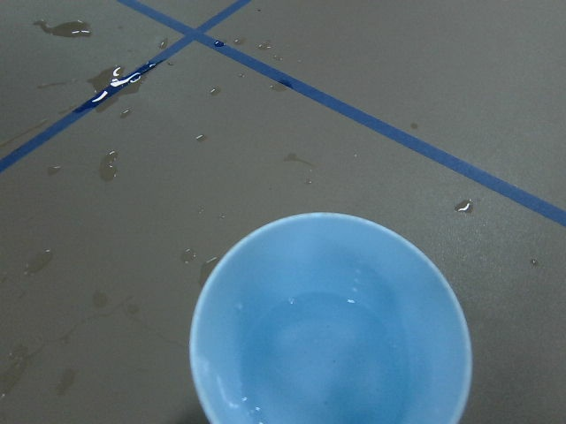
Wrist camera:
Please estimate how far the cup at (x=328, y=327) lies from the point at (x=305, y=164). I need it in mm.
108 mm
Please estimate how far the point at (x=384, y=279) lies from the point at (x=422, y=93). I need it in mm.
183 mm
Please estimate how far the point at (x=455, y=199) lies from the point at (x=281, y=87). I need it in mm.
142 mm
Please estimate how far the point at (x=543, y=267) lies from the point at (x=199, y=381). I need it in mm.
187 mm
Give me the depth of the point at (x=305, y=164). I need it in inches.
10.0 in
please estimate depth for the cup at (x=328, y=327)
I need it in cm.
18.3 cm
